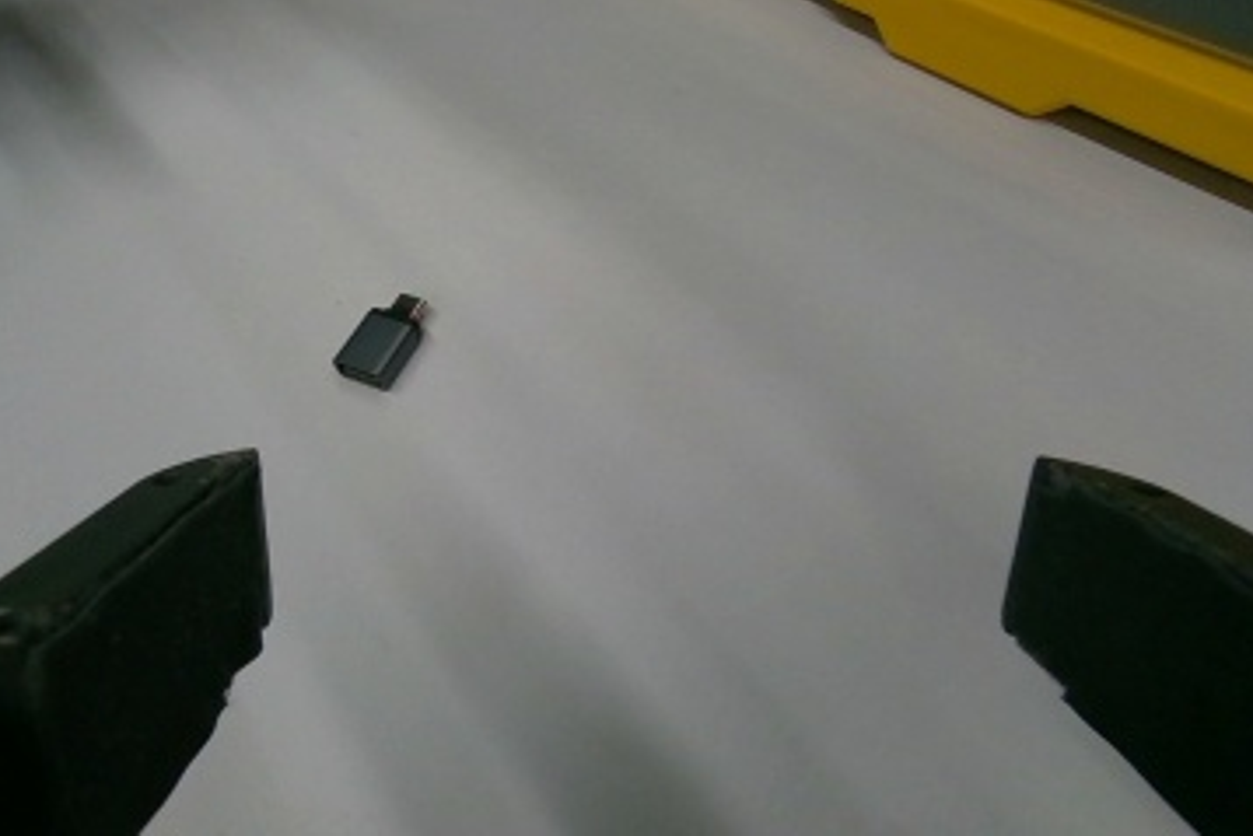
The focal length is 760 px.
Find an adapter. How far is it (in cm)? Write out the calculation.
Pixel: (383, 344)
Endpoints: (361, 324), (410, 357)
Size in pixels = √((410 − 361)² + (357 − 324)²) = 59 px
Actual size ≈ 1.5 cm
Distance from the camera = focal length × actual size / size in pixels = 760 × 1.5 / 59 = 19.3 cm
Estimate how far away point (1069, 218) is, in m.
0.20
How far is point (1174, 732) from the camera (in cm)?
7.0
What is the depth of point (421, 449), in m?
0.18
